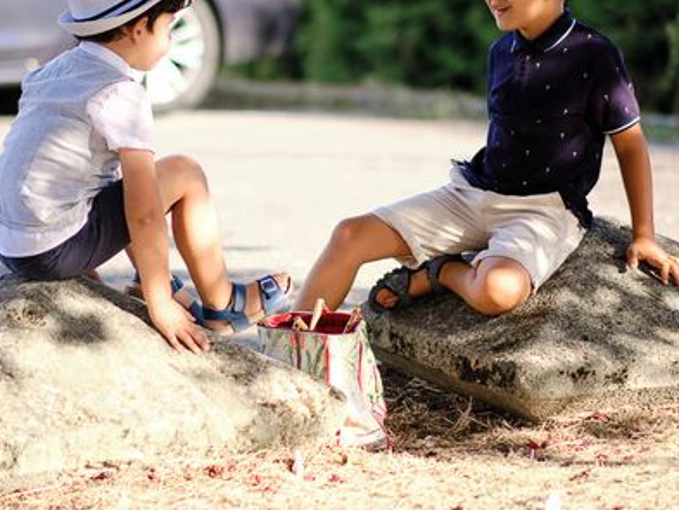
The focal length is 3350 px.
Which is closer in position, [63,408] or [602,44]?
[63,408]

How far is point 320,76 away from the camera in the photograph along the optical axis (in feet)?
90.7

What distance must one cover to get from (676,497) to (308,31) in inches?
818

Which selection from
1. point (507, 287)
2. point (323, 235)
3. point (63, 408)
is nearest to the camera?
point (63, 408)

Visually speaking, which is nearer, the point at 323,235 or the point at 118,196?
the point at 118,196

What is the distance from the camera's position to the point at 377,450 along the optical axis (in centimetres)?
834

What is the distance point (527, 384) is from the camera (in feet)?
28.2

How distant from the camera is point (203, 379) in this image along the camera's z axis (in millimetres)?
8084

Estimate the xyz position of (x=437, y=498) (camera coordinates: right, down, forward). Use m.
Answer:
(0.21, 0.52, 7.21)

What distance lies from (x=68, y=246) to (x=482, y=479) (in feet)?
4.71

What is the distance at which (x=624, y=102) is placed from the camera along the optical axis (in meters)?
9.30

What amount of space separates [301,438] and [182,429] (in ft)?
1.34

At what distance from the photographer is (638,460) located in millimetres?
7793

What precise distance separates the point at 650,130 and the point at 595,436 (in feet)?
39.8

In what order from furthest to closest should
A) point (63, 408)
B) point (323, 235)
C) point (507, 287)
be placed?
point (323, 235), point (507, 287), point (63, 408)

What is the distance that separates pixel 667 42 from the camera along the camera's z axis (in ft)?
72.0

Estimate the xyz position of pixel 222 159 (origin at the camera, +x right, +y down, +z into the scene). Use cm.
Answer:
(-64, -52, 1829)

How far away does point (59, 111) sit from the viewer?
8340 mm

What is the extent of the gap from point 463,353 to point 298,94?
1700 centimetres

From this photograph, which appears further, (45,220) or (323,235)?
(323,235)

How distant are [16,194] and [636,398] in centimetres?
174

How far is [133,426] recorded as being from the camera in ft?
25.3

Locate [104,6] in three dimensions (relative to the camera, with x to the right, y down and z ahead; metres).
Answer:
(-0.59, -0.63, 8.47)
